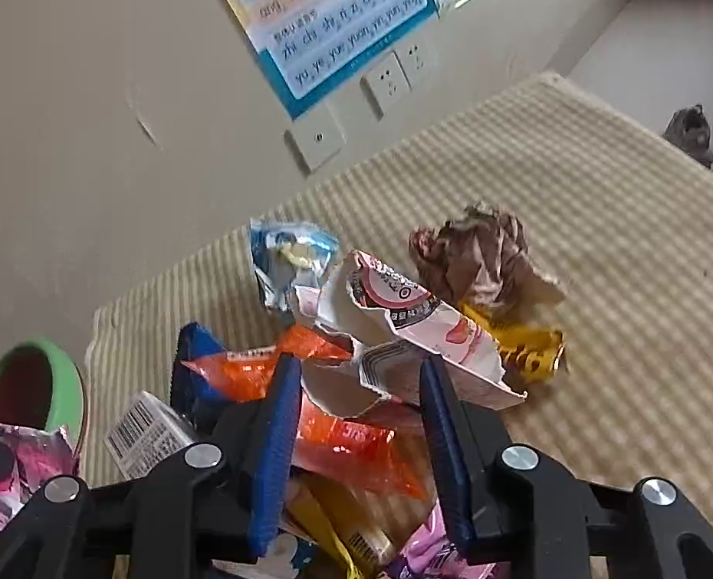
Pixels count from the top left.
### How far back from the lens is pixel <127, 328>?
16.3 inches

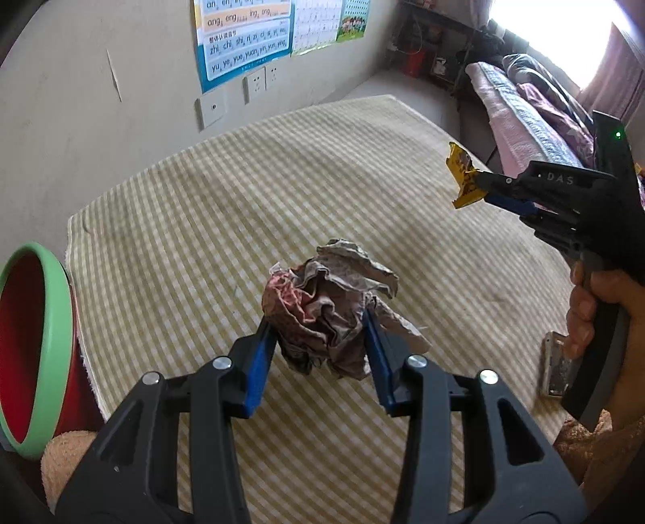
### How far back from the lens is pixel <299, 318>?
4.1 inches

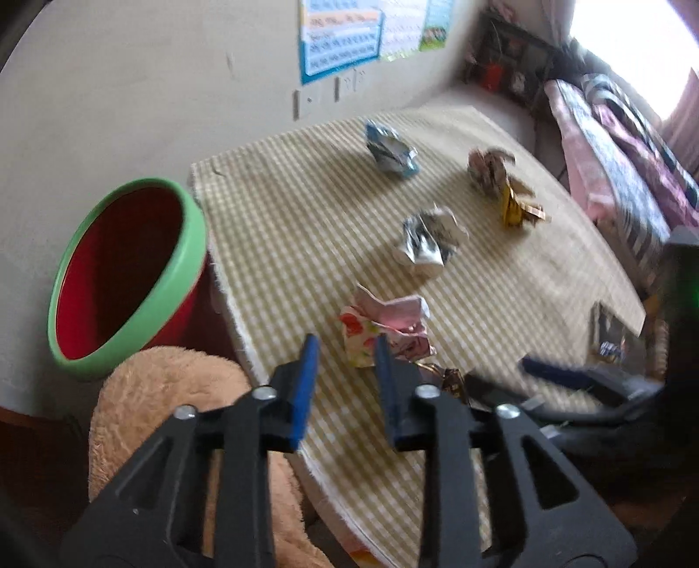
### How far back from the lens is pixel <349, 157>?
12.2 inches

